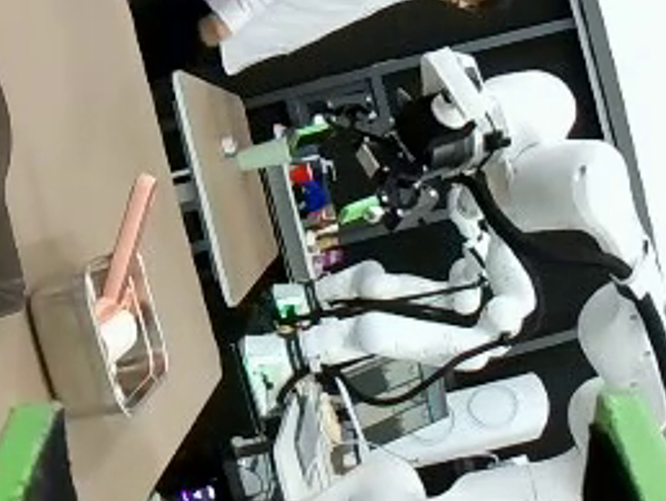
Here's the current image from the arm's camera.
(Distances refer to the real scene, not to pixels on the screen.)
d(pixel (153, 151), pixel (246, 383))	1.09 m.
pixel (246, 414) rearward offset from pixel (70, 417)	1.57 m.
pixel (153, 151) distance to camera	1.27 m.
